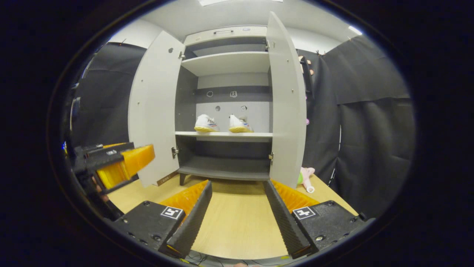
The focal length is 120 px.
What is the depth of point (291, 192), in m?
0.10
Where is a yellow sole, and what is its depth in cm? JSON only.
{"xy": [241, 129], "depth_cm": 47.5}
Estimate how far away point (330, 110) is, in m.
0.82
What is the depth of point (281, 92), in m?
0.32
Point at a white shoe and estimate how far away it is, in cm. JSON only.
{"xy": [206, 125], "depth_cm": 47.7}
